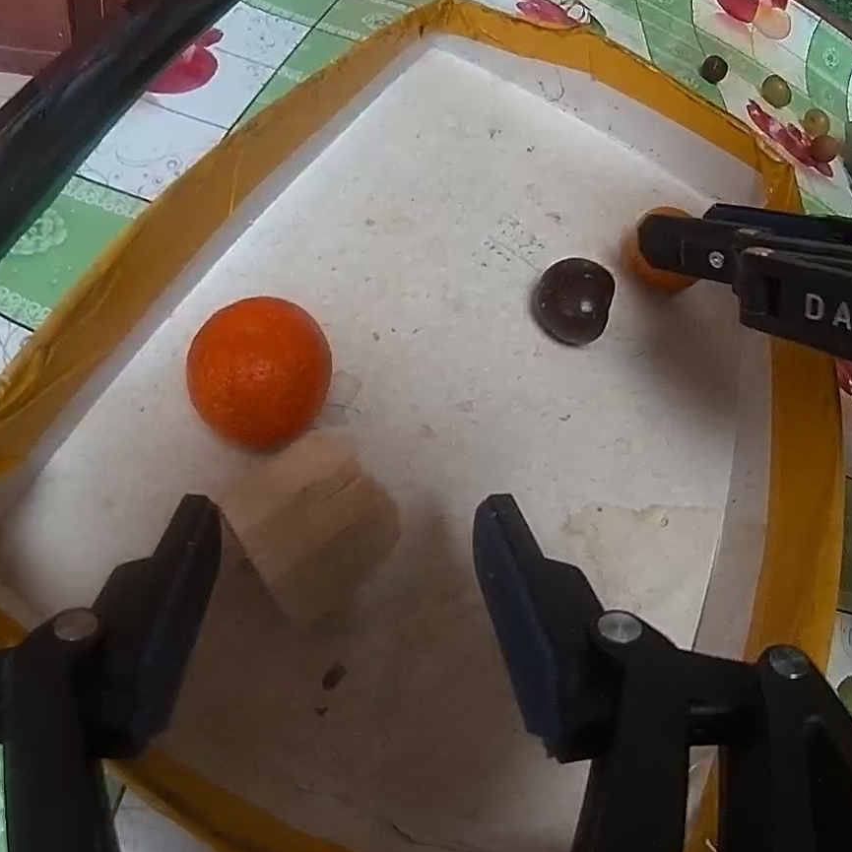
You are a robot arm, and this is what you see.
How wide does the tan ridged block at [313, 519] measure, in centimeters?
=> 2.8 centimeters, roughly.
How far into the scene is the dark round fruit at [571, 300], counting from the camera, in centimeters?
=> I'd estimate 17.4 centimeters.
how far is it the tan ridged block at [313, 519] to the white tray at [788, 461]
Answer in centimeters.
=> About 14.4 centimeters apart.
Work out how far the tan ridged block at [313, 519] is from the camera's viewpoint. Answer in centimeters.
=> Somewhere near 10.9 centimeters.
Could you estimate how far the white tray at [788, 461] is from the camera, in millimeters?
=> The white tray at [788, 461] sits about 144 millimeters away.
